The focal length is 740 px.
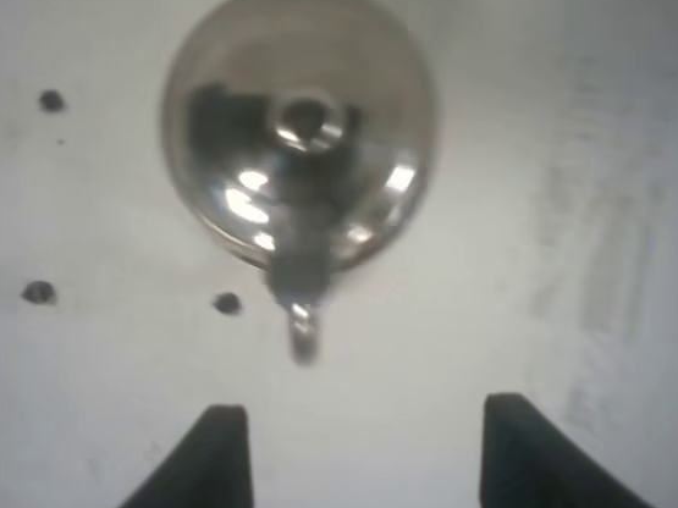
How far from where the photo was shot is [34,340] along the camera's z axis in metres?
0.289

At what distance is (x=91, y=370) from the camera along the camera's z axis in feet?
0.954

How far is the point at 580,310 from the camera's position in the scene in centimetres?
29.7

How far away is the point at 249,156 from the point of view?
10.76 inches

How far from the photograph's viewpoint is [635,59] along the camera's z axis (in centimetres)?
29.0

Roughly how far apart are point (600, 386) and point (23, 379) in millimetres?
226

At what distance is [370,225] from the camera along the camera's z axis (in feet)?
0.941

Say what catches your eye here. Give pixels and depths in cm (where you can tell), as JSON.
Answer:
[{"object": "loop handle", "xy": [302, 325], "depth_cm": 29.4}, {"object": "white table", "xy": [574, 112], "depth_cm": 29.1}, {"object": "stainless steel teapot", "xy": [299, 136]}]

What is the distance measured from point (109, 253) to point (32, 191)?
0.037 meters

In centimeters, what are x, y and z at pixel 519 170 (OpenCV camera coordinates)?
(7.1, -3.3, 29.2)

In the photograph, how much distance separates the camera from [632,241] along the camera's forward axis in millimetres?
296

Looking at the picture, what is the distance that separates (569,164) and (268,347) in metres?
0.138

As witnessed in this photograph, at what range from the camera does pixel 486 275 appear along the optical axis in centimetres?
29.4

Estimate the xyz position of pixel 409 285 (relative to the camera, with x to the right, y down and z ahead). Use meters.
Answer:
(0.028, 0.012, 0.294)

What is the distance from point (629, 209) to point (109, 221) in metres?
0.203
